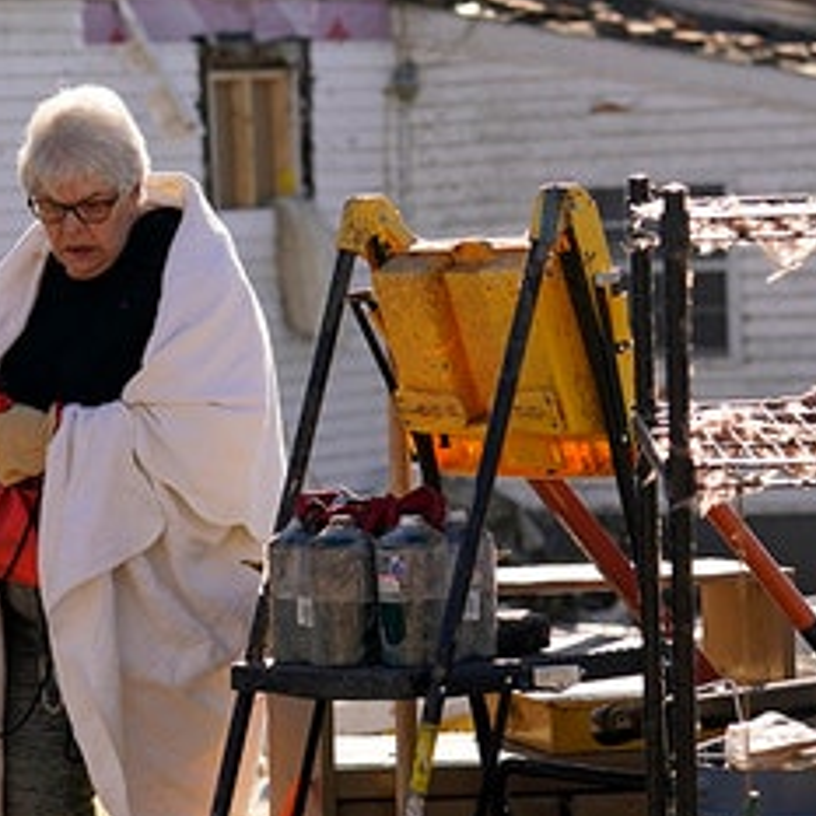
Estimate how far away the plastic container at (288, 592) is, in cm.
602.1
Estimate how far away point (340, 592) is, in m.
5.957
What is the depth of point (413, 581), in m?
5.961
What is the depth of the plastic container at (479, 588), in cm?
601.6
